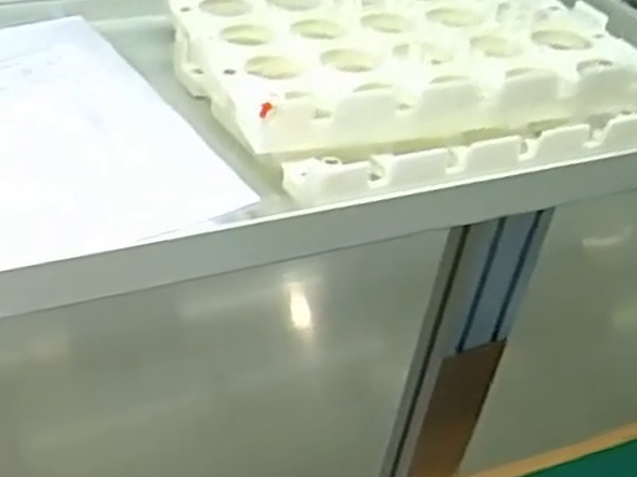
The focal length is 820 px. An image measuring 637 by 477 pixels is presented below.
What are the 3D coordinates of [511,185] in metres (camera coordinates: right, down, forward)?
(0.097, -0.025, 0.462)

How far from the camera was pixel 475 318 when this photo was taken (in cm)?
87.0

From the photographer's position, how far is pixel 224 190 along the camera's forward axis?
0.409 meters

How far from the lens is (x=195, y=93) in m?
0.494

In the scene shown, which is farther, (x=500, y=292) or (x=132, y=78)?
(x=500, y=292)

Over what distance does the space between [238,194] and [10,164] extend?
116 millimetres

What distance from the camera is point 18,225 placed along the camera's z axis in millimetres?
375

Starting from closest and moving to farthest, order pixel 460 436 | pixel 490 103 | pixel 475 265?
1. pixel 490 103
2. pixel 475 265
3. pixel 460 436

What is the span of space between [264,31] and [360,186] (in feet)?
0.455

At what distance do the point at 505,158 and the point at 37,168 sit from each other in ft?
0.755

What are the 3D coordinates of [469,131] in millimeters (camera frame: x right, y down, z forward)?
(74, -53, 454)

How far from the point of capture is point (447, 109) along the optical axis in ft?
1.424

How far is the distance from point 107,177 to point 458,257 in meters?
0.496

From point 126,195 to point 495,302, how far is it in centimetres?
54.5

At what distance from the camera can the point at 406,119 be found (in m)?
0.425

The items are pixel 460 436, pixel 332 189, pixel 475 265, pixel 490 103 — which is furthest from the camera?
pixel 460 436

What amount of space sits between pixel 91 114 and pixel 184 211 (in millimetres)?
90

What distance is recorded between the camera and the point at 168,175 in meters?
0.414

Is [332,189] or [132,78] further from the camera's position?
[132,78]

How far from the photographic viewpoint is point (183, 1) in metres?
0.503

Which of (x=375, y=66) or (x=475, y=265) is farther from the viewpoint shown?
(x=475, y=265)

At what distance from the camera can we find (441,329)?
879mm

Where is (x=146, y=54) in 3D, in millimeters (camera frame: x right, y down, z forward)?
(-107, -114, 517)
